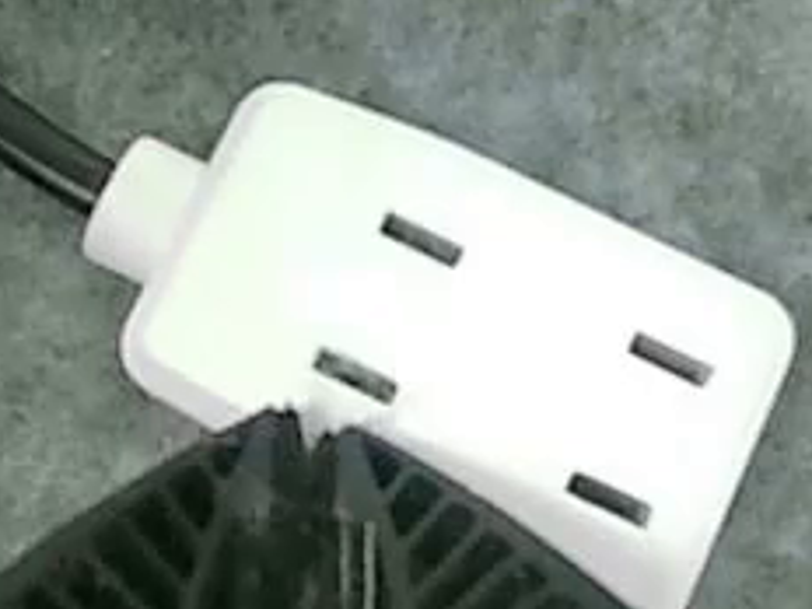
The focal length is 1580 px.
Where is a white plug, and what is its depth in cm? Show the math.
Pixel: (351, 267)
Edges: (106, 186), (743, 467)
Apparent size = sqrt((743 - 106)**2 + (467 - 186)**2) = 696 px
Real size ~ 5.9 cm
Depth = focal length * real size / apparent size = 1580 * 5.9 / 696 = 13.4 cm
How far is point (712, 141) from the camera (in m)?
0.154
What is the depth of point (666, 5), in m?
0.155
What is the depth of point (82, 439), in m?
0.142
